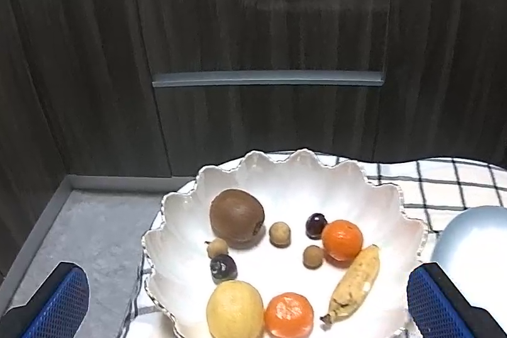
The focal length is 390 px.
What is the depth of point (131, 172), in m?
1.20
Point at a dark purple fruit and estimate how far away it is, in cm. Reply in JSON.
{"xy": [316, 221], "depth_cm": 44.0}
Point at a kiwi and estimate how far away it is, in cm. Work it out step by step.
Position in the image: (236, 212)
Opposite edges: (212, 201), (259, 232)
Size in the image = √((259 − 212)² + (232 − 201)²) = 56 px
Actual size ≈ 6.4 cm
Depth = focal length × actual size / size in the image = 390 × 6.4 / 56 = 44.6 cm
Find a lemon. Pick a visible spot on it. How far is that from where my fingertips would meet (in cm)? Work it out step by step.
Where the fingertips would meet: pixel (247, 256), depth ≈ 13.1 cm
Lemon: pixel (236, 303), depth ≈ 32.3 cm
Forward = object depth − fingertip depth = 32.3 − 13.1 = 19.2 cm
Right of the fingertips ≈ -1.0 cm
Down from the fingertips ≈ 9.5 cm
Distance = √(forward² + right² + down²) = √(19.2² + (-1.0)² + 9.5²) = 21.4 cm
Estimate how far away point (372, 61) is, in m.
0.89
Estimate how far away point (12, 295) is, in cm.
91.0
